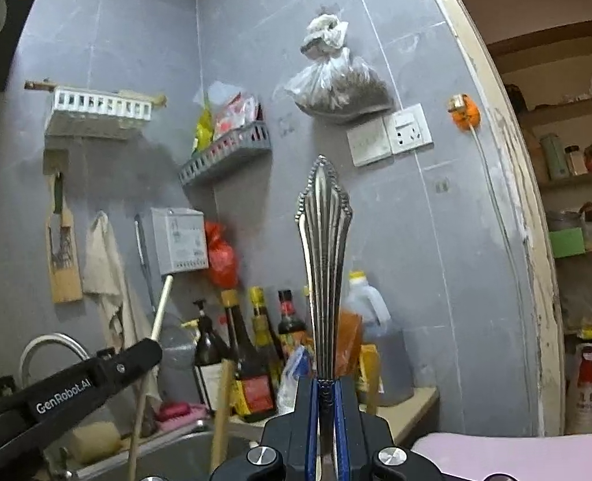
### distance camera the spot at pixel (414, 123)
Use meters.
Close to 0.640 meters.

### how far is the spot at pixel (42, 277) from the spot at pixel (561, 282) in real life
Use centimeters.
Close to 206.0 centimeters.

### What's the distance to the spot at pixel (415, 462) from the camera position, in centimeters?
6.5 centimeters, roughly.

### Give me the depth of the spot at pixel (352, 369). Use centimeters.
Maybe 60.2 centimeters.

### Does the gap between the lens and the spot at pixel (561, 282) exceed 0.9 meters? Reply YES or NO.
YES

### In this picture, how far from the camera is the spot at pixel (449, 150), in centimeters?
The depth is 60.6 centimeters.

